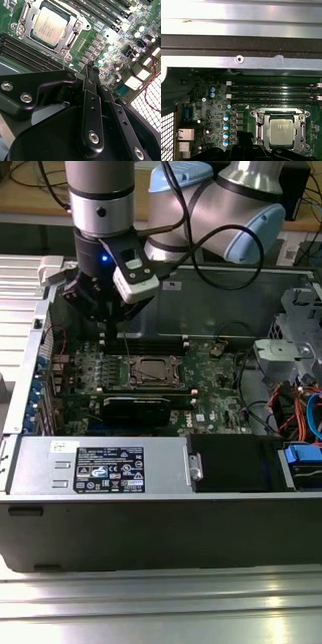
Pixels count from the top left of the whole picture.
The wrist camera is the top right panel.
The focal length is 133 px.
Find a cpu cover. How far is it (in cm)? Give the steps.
Pixel: (279, 112)
Edges: (255, 130), (305, 130)
Size in the image = 305 - 255 = 50 px
Physical size: about 8.5 cm
Depth = focal length * physical size / size in the image = 133 * 8.5 / 50 = 22.6 cm
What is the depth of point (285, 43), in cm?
7.6
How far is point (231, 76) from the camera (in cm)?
21.8
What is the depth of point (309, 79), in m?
0.226
